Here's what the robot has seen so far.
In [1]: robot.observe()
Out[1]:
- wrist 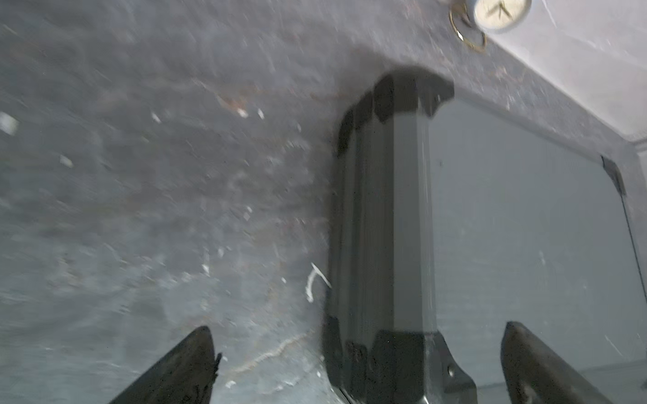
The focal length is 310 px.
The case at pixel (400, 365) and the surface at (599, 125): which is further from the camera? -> The surface at (599, 125)
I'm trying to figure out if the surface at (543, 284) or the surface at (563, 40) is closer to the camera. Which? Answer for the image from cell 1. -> The surface at (543, 284)
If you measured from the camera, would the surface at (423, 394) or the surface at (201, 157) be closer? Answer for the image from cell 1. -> The surface at (423, 394)
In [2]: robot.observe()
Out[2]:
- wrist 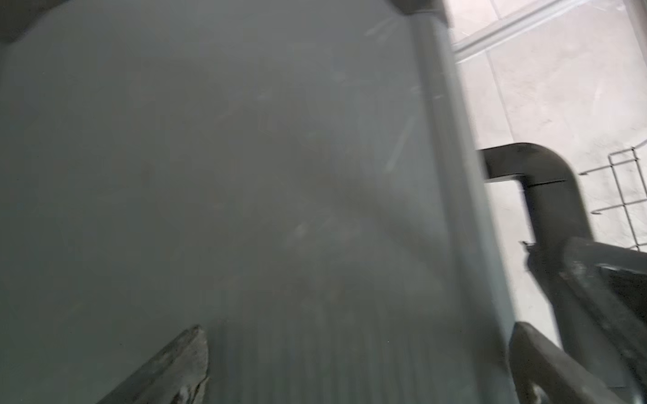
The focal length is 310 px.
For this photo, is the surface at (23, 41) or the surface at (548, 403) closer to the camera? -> The surface at (548, 403)
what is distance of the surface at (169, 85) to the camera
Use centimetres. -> About 13.1 cm
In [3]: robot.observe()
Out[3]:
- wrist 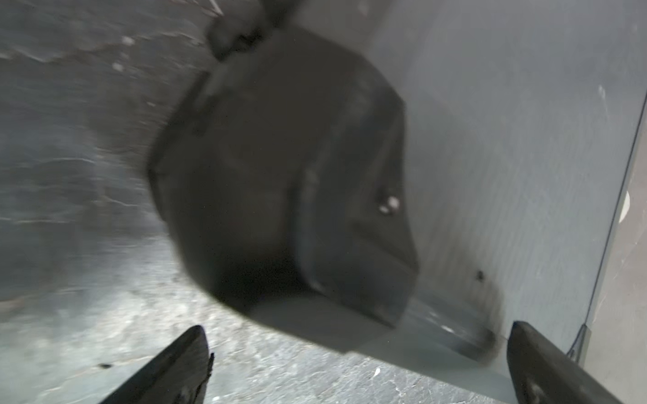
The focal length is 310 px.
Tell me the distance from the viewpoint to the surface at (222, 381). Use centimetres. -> About 16.6 cm
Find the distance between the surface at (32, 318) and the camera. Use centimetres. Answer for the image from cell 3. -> About 12.3 cm
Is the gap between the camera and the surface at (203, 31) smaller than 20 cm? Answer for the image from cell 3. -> Yes
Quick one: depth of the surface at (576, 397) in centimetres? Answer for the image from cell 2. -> About 6.4 cm
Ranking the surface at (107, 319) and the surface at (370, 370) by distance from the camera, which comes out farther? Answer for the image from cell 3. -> The surface at (370, 370)
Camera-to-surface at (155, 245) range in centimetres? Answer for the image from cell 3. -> About 13.8 cm
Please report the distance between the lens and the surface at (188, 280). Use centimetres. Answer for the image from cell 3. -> About 14.8 cm
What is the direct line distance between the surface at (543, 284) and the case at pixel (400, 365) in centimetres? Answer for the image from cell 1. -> About 13.3 cm
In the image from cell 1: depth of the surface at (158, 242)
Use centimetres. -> About 20.9 cm
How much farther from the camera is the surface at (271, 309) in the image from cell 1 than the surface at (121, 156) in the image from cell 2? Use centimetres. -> 10.1 cm
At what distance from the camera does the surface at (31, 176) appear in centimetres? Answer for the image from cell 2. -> About 13.0 cm
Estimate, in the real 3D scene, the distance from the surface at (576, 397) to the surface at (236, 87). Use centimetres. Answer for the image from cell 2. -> About 13.9 cm
